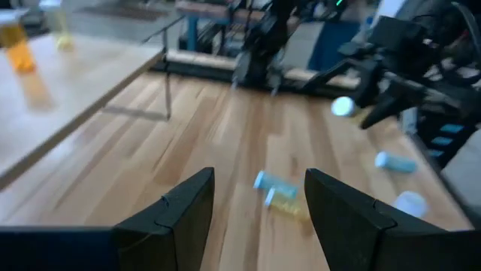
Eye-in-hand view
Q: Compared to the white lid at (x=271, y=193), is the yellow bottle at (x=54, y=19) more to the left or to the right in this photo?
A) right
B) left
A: B) left
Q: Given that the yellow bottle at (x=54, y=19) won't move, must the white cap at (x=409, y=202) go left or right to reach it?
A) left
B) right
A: A) left
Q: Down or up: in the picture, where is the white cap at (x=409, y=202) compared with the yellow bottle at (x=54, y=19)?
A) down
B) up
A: A) down
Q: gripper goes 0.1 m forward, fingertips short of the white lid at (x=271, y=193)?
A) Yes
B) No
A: A) Yes
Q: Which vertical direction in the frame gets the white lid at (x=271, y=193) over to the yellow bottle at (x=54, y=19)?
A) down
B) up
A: B) up
